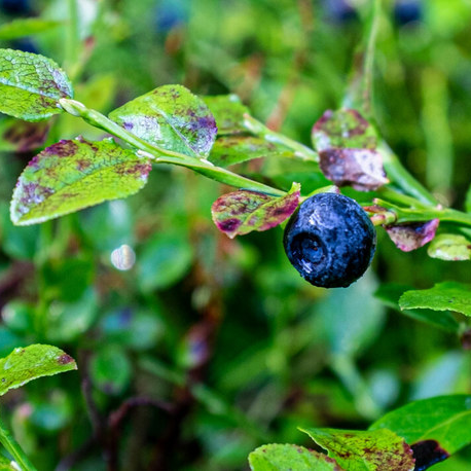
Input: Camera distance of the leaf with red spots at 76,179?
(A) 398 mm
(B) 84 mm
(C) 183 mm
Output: (B) 84 mm
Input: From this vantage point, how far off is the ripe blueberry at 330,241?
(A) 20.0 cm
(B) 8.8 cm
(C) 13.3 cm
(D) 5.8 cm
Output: (B) 8.8 cm
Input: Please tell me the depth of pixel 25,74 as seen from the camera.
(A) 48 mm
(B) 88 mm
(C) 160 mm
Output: (B) 88 mm
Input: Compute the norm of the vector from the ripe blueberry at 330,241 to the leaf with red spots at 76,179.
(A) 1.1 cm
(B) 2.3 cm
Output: (B) 2.3 cm
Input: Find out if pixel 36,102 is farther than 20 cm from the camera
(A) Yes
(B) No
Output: (B) No
